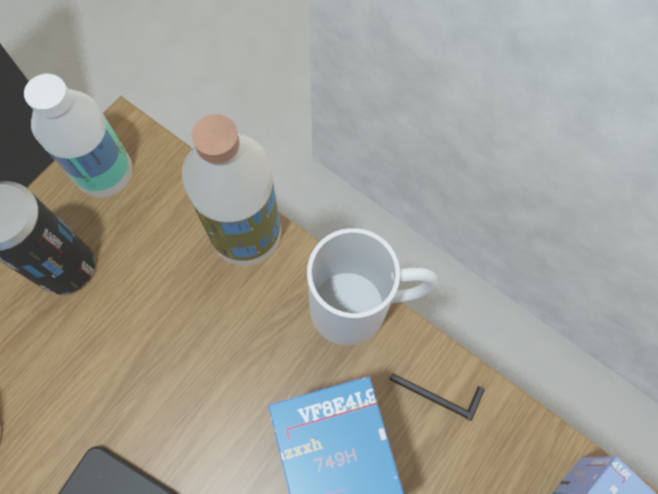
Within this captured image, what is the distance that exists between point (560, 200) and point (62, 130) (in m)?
0.638

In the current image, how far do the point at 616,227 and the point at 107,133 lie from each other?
0.637m

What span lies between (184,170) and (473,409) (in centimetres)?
31.0

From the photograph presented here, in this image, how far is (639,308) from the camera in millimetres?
970

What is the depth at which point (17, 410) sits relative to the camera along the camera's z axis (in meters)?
0.557

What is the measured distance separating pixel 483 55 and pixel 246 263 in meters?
0.378

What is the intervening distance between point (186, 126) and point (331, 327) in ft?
3.130

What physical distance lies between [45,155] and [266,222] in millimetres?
739

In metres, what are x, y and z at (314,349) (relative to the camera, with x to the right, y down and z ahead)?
(-0.013, 0.090, 0.576)

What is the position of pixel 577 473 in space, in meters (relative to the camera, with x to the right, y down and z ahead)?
(0.201, 0.184, 0.524)

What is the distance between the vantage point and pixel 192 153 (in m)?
0.467

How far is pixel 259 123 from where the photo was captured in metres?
1.377

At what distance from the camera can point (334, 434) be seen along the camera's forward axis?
1.324ft

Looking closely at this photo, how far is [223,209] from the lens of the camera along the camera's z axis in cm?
47.2

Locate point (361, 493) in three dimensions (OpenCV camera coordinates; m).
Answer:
(0.020, 0.148, 0.393)

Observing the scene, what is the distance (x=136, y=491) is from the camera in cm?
52.6

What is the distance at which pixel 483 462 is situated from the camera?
547mm

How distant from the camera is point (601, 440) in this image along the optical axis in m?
1.181
